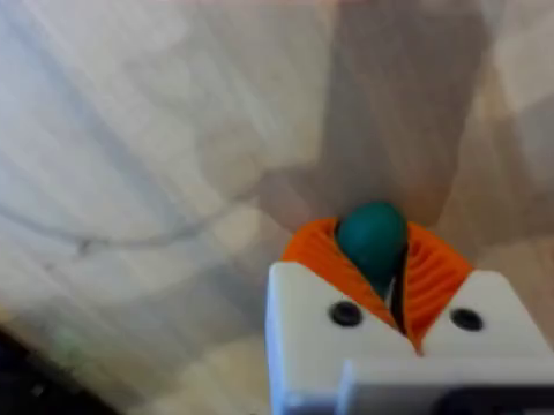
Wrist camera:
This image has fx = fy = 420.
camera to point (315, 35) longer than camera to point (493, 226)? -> No.
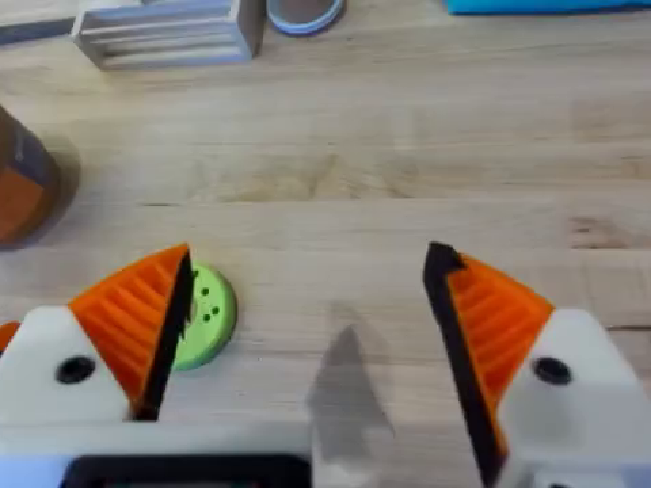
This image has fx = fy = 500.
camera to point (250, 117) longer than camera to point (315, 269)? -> Yes.
